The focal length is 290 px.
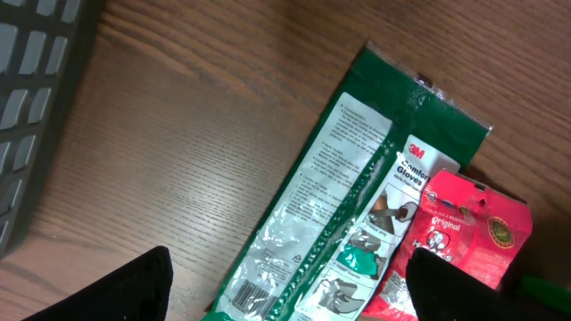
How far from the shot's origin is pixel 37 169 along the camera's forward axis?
0.230 meters

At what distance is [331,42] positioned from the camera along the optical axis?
0.243 m

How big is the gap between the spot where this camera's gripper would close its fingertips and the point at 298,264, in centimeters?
18.8

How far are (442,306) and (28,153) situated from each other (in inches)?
10.51

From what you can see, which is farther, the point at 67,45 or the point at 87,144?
the point at 87,144

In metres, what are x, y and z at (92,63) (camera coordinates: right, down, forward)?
(-0.163, -0.081, 0.240)

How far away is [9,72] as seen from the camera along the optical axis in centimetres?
15.7

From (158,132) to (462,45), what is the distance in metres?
0.275

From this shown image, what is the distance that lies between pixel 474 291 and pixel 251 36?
0.760 feet

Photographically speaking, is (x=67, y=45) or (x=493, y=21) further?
(x=493, y=21)

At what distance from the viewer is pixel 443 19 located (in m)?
0.242

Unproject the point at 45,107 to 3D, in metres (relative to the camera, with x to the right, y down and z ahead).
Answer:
(-0.171, -0.038, 0.202)

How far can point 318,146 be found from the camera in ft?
0.825

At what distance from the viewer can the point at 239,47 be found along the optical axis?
0.792 ft

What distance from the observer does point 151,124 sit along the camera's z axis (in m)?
0.252

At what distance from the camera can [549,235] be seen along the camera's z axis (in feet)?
0.949

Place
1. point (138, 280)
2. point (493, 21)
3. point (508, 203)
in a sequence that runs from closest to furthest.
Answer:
point (138, 280) → point (493, 21) → point (508, 203)

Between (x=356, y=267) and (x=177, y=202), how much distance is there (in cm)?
17.7

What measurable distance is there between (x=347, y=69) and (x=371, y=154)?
76mm

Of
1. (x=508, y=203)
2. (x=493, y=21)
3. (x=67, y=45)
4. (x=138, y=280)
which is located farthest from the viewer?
(x=508, y=203)

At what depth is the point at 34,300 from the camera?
285 millimetres

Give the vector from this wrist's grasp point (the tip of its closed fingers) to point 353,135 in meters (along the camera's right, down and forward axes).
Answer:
(0.058, -0.055, 0.154)

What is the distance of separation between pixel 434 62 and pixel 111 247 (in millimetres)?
341

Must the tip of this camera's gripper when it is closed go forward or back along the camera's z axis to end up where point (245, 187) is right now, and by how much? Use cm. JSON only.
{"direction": "forward", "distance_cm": 17.2}

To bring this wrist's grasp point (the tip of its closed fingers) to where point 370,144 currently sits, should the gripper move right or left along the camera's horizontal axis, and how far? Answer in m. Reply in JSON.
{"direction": "right", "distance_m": 0.073}

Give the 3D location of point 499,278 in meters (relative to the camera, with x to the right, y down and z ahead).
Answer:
(0.189, 0.105, 0.256)
